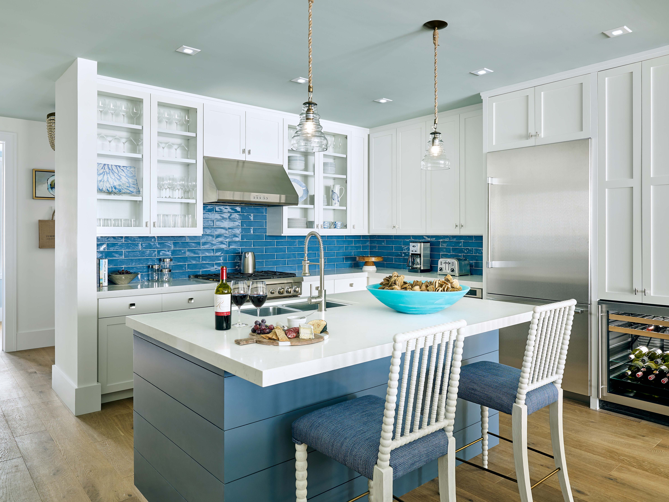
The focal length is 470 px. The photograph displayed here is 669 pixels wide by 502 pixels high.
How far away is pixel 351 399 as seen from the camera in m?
2.13

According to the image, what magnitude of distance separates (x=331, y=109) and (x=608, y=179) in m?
2.62

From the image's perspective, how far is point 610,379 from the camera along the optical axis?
3.46 meters

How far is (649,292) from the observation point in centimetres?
323

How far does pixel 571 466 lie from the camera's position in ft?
8.69

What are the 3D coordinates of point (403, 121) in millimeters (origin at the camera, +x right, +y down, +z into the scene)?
(781, -1455, 5263)

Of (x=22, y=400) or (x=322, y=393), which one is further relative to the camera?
(x=22, y=400)

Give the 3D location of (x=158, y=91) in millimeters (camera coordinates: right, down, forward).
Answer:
(-1516, -1371, 4113)

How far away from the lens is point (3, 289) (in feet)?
18.3

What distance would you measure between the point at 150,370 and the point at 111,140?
2.51 m

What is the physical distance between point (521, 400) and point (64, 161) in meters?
3.73

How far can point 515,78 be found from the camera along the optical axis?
3.75 metres

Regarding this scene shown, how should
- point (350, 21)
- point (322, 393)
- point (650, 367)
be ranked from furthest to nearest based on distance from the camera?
point (650, 367) → point (350, 21) → point (322, 393)

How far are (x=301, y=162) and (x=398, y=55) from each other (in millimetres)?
2067

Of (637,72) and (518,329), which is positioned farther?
(518,329)

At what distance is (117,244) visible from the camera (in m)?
4.28

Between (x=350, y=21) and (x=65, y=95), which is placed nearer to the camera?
(x=350, y=21)

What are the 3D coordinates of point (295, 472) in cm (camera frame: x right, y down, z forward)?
(-15, 86, 184)

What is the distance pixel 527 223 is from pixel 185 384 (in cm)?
297

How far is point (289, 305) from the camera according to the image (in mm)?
2766

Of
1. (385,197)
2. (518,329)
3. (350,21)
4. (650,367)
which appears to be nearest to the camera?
(350,21)

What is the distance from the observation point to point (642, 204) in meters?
3.24

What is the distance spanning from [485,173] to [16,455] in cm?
409
